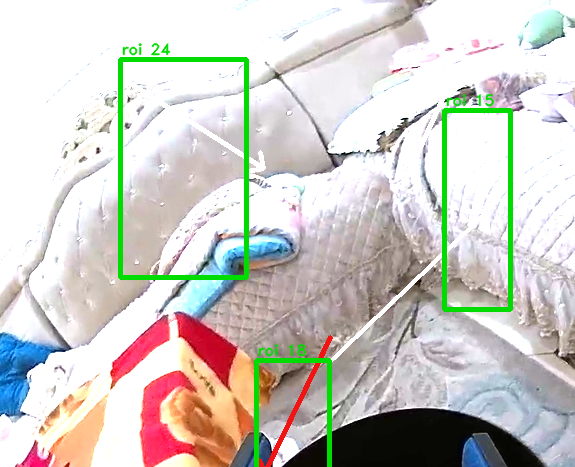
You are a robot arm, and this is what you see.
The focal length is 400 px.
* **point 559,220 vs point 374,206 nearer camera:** Point 559,220
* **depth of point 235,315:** 1.070 metres
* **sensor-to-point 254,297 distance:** 1.072 metres
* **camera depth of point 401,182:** 1.062 metres
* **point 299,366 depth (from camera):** 1.119 metres
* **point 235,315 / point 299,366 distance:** 0.246 metres
